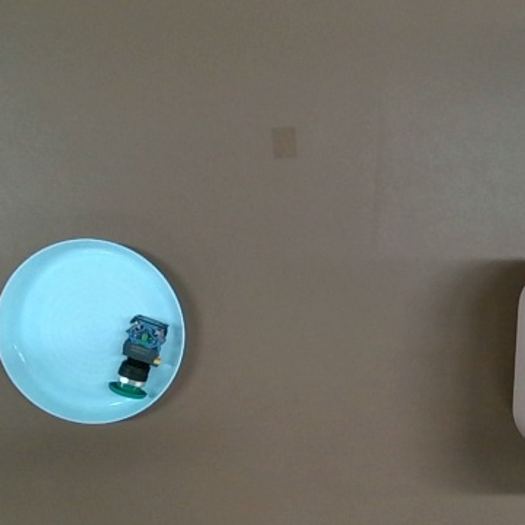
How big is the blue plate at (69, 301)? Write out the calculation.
Real size ≈ 18.8 cm
Edges: (22, 263), (157, 398)
Size in pixels = √((157 − 22)² + (398 − 263)²) = 191 px
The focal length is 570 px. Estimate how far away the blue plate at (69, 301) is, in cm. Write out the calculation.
Depth = focal length × real size / size in pixels = 570 × 18.8 / 191 = 56.1 cm
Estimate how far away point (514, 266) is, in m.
0.585
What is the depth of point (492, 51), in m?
0.554
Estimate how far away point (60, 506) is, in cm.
60.4
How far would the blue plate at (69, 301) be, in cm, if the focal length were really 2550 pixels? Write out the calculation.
Depth = focal length × real size / size in pixels = 2550 × 18.8 / 191 = 251.0 cm
